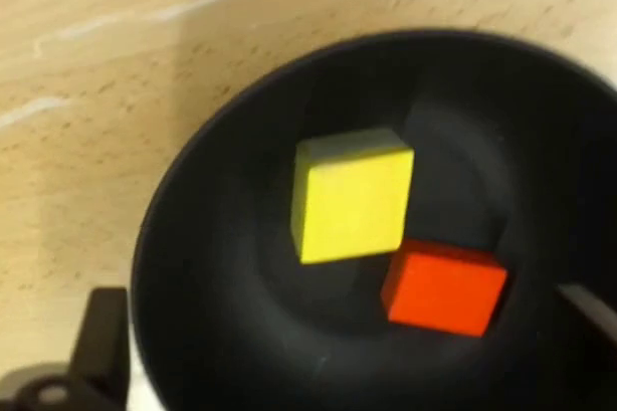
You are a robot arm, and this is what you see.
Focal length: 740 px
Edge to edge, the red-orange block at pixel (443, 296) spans 4 cm.
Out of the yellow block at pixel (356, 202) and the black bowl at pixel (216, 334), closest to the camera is the yellow block.
